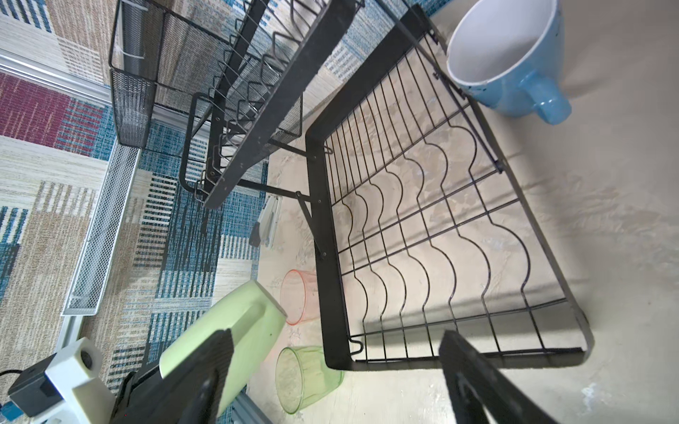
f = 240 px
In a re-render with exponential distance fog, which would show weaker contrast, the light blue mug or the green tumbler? The green tumbler.
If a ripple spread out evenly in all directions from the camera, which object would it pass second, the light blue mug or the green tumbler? The green tumbler.
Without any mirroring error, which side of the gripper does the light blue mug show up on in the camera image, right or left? Right.
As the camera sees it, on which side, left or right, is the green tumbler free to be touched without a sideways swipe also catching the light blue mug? Left.
